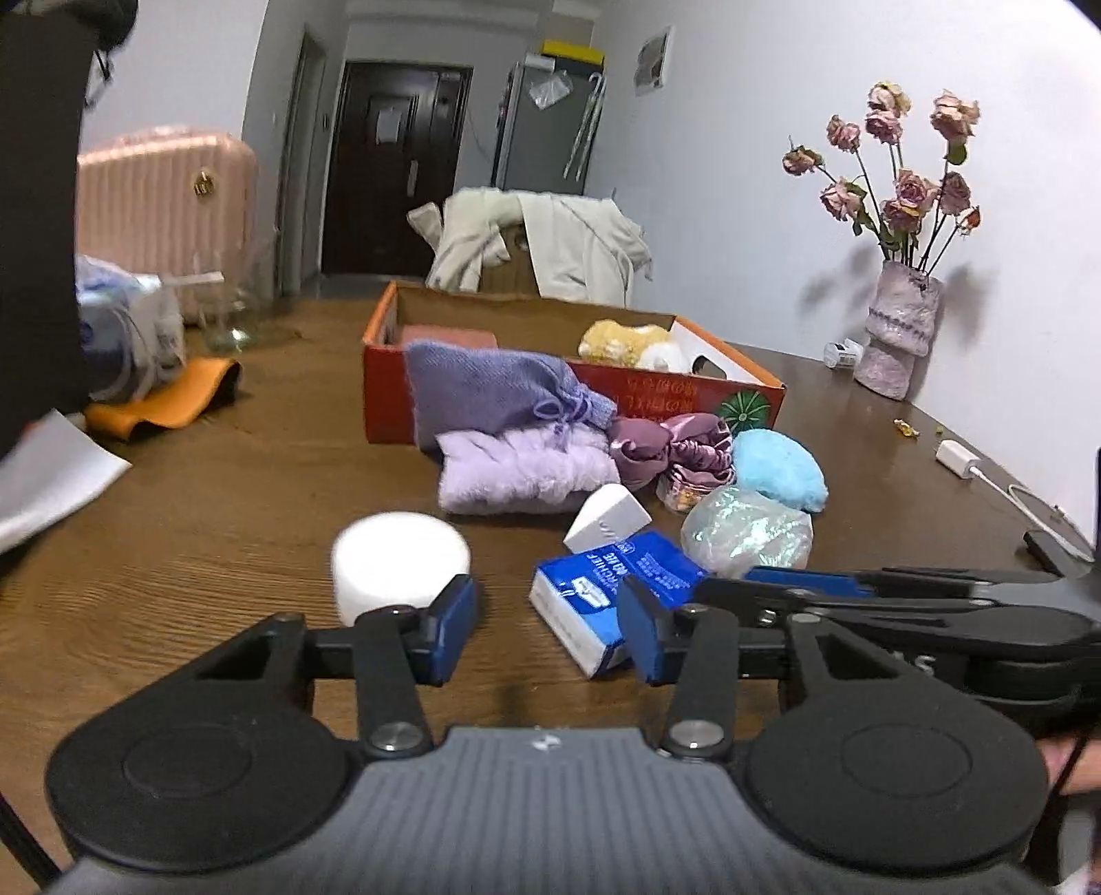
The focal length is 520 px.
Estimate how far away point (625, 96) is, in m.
2.18
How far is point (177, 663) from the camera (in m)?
0.16
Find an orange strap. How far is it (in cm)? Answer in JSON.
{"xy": [172, 399], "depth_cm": 32.8}
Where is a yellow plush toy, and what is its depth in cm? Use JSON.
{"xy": [623, 340], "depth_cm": 52.1}
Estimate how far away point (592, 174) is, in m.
2.69
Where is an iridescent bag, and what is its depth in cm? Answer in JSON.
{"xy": [746, 530], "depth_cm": 23.3}
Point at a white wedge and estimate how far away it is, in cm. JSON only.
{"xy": [610, 517], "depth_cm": 26.0}
